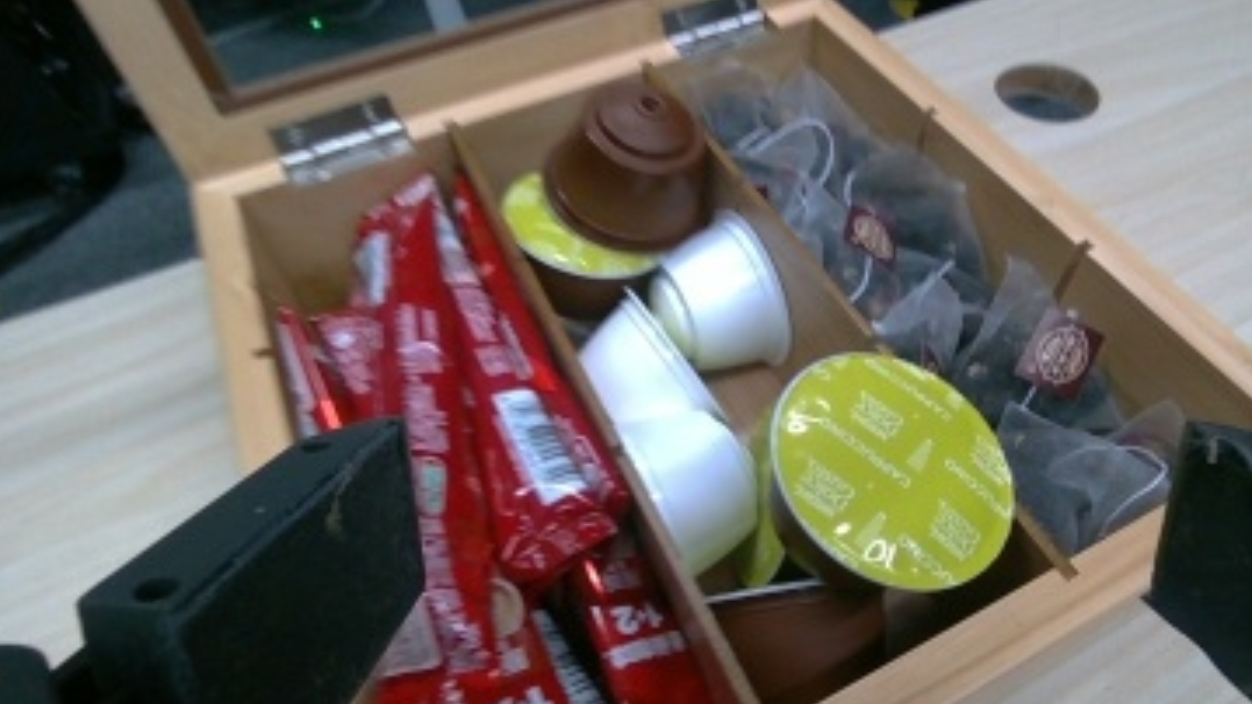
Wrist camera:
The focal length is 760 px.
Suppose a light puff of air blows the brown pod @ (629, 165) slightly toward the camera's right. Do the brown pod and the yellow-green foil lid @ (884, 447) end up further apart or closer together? closer together
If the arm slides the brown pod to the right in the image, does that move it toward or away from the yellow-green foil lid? toward
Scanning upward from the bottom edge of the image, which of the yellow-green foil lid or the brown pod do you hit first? the yellow-green foil lid
